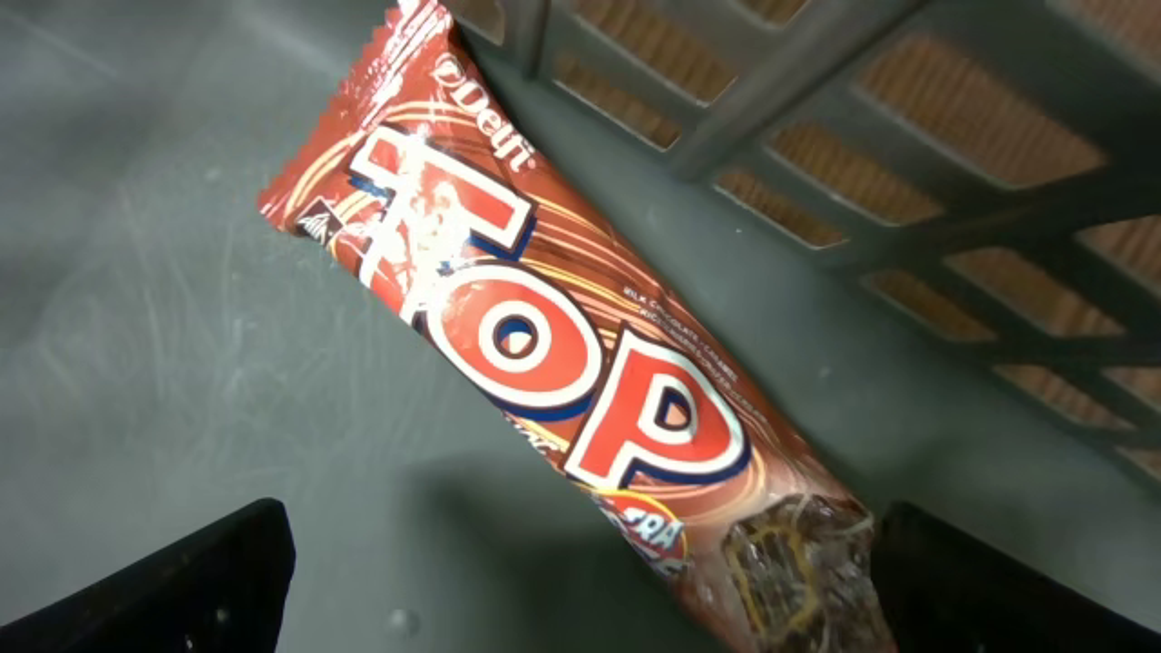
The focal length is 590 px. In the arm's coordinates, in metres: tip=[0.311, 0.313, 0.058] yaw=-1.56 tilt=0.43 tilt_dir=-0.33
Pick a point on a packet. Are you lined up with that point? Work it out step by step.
Packet: at (418, 187)
Spot straight below the gripper: (565, 494)
Gap right in the picture ≈ -0.027 m
Gap up in the picture ≈ 0.057 m
Picture right, in the arm's axes = (cos(yaw), sin(yaw)) = (cos(-1.56), sin(-1.56)) = (0.011, -1.000)
Picture up, in the arm's axes = (-sin(yaw), cos(yaw)) = (1.000, 0.011)
Move = gap right × picture right + gap up × picture up = -0.027 × (0.011, -1.000) + 0.057 × (1.000, 0.011) = (0.057, 0.028) m
New position = tip + move = (0.311, 0.313) + (0.057, 0.028) = (0.368, 0.341) m
Distance to move = √(0.057² + 0.028²) = 0.064 m
Lined up (within 0.02 m)? 0.064 ≥ 0.02, so no
